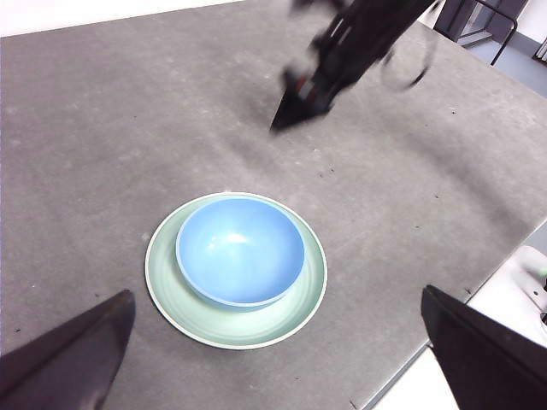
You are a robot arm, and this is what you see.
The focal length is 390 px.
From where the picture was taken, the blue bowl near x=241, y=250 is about 18 inches away.
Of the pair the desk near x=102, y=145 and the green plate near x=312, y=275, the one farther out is the desk.
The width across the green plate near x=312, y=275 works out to 8 inches.
